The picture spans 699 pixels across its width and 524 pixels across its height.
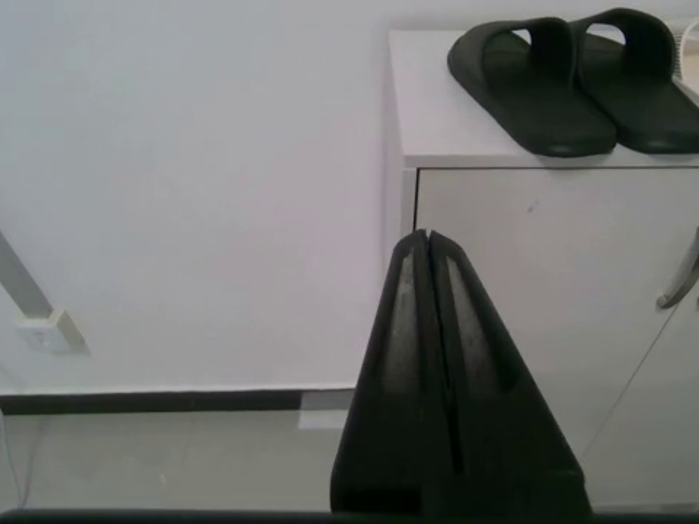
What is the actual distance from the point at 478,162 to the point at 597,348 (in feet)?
0.74

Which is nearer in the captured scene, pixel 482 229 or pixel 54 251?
pixel 482 229

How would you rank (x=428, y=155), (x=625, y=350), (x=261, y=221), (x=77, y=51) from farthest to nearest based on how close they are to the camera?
1. (x=261, y=221)
2. (x=77, y=51)
3. (x=625, y=350)
4. (x=428, y=155)

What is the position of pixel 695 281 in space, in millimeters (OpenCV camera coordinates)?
(252, 14, 325)

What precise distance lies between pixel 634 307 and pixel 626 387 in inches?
4.83

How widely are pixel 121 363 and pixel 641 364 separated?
0.74 metres

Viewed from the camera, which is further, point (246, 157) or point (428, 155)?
point (246, 157)

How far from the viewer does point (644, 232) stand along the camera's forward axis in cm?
30.4

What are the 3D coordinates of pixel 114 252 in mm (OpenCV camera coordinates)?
(-304, -12, 641)

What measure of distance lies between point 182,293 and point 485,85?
0.53m

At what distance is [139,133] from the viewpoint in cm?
53.3

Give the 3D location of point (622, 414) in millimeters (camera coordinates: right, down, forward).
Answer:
(282, 157, 465)

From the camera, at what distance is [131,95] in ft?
1.67

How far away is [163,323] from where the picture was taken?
732 mm

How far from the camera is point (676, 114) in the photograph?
0.913 feet

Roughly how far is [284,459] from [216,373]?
7.34 inches

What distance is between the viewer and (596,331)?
373 millimetres

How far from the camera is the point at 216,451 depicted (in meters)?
0.82

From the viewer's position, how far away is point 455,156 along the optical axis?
10.43 inches

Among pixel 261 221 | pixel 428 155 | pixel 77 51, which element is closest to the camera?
pixel 428 155

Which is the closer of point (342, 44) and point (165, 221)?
point (342, 44)

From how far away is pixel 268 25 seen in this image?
466 mm

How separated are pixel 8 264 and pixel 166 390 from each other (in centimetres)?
31.5
